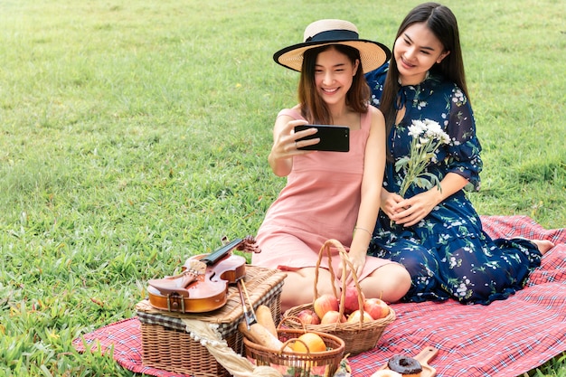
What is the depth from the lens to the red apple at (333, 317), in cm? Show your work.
Edges: (320, 322), (346, 318)
True size parallel to the image plane ≈ 12.9 cm
Size in the image = √((346 − 320)² + (322 − 318)²) = 26 px
Focal length ≈ 700 px
Depth = focal length × true size / size in the image = 700 × 12.9 / 26 = 347.3 cm
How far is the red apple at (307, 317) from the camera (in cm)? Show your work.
Edges: (297, 317), (318, 317)
True size parallel to the image plane ≈ 10.4 cm
Size in the image = 318 − 297 = 21 px
Depth = focal length × true size / size in the image = 700 × 10.4 / 21 = 346.7 cm
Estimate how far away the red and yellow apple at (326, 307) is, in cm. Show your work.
Edges: (314, 311), (337, 299)
True size parallel to the image plane ≈ 13.1 cm
Size in the image = √((337 − 314)² + (311 − 299)²) = 26 px
Depth = focal length × true size / size in the image = 700 × 13.1 / 26 = 352.7 cm
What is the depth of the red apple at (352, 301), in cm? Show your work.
Edges: (350, 285), (351, 312)
True size parallel to the image plane ≈ 13.9 cm
Size in the image = √((351 − 350)² + (312 − 285)²) = 27 px
Depth = focal length × true size / size in the image = 700 × 13.9 / 27 = 360.4 cm
